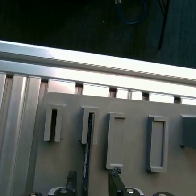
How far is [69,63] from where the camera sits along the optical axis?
20.4cm

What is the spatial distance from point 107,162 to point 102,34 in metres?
0.998

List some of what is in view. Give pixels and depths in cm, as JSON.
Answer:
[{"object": "grey holder plate", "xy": [135, 180], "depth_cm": 19.7}]

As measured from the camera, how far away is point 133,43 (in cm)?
109.9

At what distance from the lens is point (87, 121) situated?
0.572ft

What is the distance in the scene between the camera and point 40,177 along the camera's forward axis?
18.1 centimetres

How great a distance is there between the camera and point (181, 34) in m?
1.164

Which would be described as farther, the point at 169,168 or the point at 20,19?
the point at 20,19

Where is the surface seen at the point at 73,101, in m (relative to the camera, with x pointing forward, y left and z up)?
(0.194, 0.028, -0.003)

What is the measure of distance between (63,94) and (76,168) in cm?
8.1

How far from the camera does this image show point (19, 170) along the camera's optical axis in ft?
0.599

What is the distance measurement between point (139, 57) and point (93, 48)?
28.7 cm

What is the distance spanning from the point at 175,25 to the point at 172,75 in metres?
1.109

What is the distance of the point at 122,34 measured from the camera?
1094 mm

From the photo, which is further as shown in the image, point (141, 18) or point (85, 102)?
point (141, 18)

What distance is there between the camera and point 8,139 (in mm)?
184

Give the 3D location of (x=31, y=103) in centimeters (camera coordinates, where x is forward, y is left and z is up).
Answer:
(19.2, 7.4, -0.6)

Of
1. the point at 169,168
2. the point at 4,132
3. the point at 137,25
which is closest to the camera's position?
the point at 4,132
